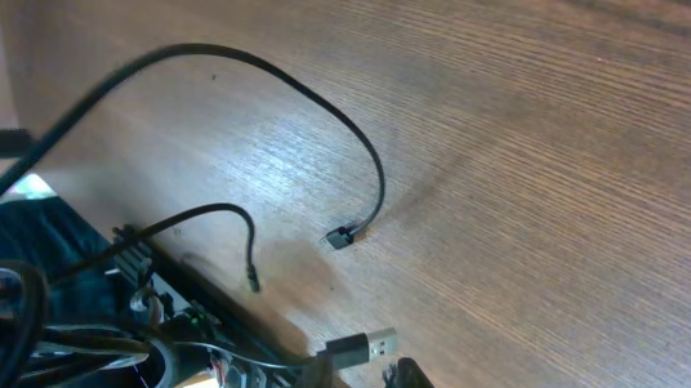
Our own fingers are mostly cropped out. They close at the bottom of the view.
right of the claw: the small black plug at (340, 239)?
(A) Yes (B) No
B
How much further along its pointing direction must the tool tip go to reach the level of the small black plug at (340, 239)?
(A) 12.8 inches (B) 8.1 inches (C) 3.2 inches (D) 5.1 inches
B
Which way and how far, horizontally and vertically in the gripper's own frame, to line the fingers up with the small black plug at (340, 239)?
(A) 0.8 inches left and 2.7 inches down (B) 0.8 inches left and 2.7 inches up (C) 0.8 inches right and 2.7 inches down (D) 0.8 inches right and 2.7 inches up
A
